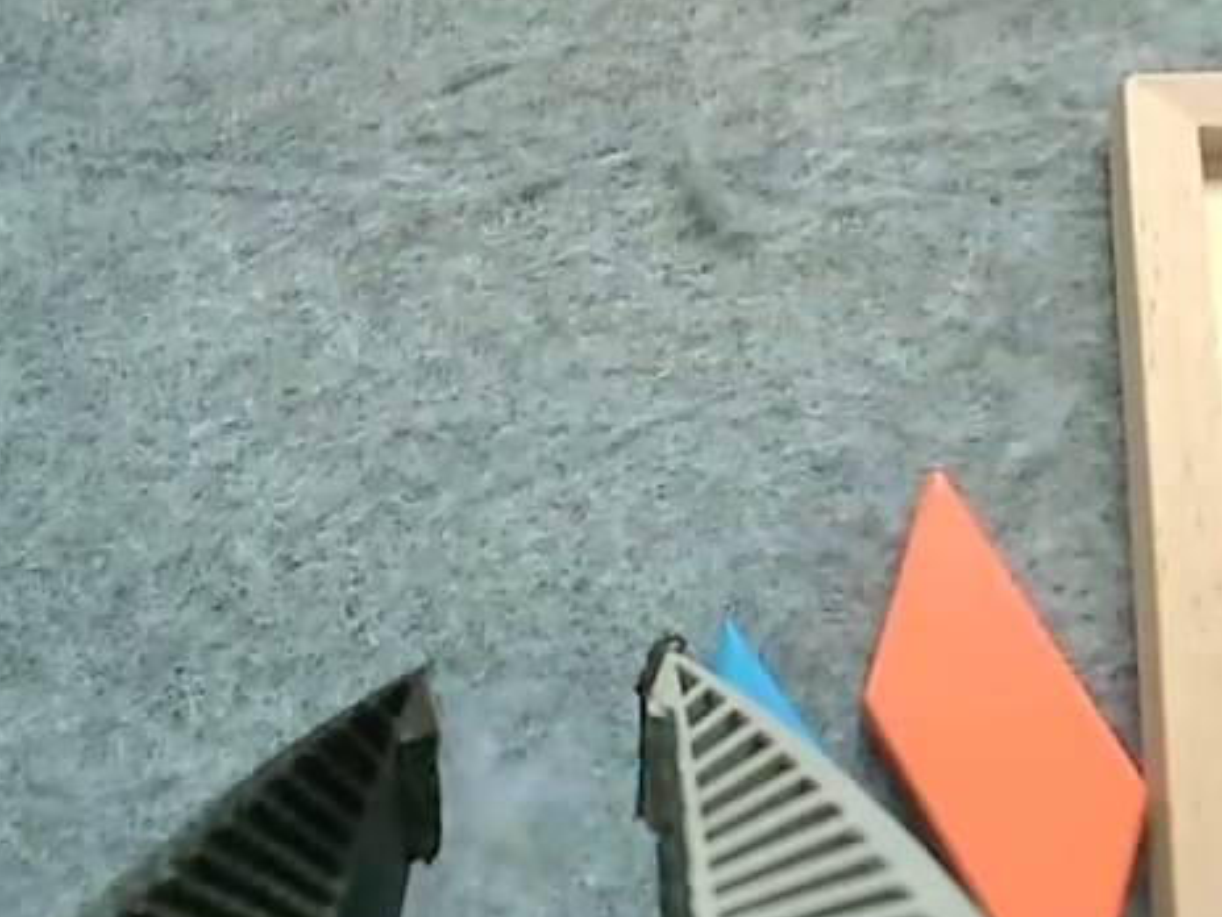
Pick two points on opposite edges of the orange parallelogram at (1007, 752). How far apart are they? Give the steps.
Real size: about 2.6 cm
Opposite edges: (913, 815), (1091, 698)
Size in pixels = sqrt((1091 - 913)^2 + (815 - 698)^2) = 213 px
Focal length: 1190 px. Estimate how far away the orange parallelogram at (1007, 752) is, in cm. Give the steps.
Distance from the camera = focal length * real size / size in pixels = 1190 * 2.6 / 213 = 14.5 cm
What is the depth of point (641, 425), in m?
0.180
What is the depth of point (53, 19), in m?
0.230
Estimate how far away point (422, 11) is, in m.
0.213
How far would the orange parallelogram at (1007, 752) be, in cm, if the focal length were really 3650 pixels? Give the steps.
Distance from the camera = focal length * real size / size in pixels = 3650 * 2.6 / 213 = 44.6 cm
